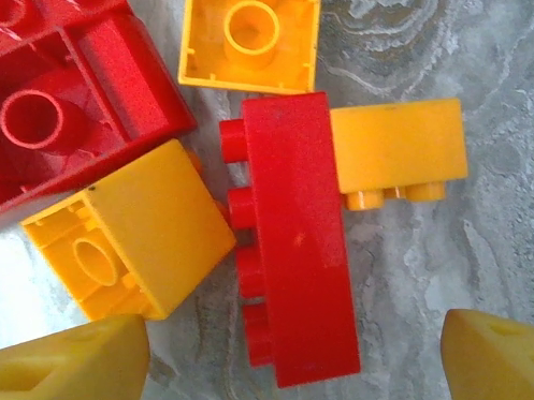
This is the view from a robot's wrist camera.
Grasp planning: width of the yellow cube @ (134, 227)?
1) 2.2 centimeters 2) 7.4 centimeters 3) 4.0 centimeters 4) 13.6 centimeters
3) 4.0 centimeters
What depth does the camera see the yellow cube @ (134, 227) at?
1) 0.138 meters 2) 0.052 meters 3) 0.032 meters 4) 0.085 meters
4) 0.085 meters
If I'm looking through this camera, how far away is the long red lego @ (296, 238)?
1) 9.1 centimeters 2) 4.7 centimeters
1) 9.1 centimeters
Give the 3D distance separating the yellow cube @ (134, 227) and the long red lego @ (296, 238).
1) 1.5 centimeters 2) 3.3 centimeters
2) 3.3 centimeters
